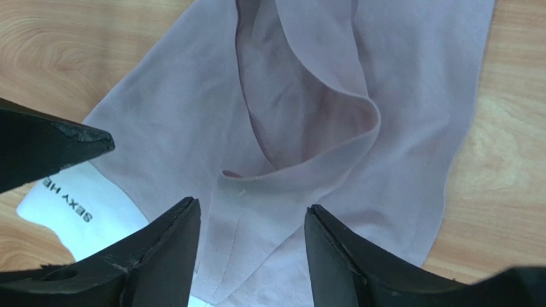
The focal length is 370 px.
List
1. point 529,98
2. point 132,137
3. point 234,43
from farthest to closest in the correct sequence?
point 132,137 > point 234,43 > point 529,98

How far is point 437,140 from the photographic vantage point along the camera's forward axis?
172 millimetres

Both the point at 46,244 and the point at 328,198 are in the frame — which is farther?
the point at 46,244

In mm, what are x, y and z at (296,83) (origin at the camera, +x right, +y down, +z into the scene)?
(11, -34, 183)

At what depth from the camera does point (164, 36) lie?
0.199m

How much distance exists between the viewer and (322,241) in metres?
0.110

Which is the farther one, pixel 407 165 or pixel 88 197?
pixel 88 197

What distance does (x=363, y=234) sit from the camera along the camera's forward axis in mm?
188

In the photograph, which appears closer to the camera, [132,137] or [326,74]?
[326,74]

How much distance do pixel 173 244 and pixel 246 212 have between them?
9.1 centimetres

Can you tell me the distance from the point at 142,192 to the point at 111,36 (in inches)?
3.67

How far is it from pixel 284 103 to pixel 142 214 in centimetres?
11.5

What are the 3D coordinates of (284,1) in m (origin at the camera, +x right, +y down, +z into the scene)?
(0.005, -0.072, 0.179)

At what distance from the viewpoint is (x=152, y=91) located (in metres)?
0.207

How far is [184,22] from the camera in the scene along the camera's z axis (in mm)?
194

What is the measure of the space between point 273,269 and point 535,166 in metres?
0.135

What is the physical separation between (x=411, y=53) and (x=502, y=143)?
0.055 m

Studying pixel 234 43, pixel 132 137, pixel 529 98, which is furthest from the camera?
pixel 132 137

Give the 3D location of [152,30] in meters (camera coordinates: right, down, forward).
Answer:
(-0.067, -0.067, 0.200)

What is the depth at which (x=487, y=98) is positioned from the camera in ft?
0.539

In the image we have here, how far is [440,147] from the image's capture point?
0.566 feet

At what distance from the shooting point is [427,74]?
0.553 ft

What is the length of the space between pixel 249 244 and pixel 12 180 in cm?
12.4
